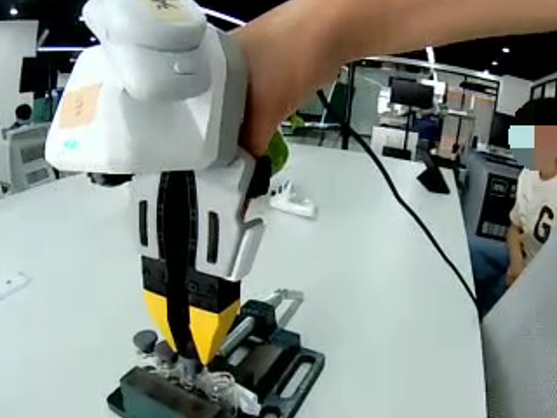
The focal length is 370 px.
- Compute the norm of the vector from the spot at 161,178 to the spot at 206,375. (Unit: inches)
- I'd say 5.2 inches.
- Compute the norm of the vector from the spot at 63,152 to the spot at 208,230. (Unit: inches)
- I'd say 3.3 inches.
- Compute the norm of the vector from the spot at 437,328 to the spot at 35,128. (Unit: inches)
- I'd say 129.5 inches.
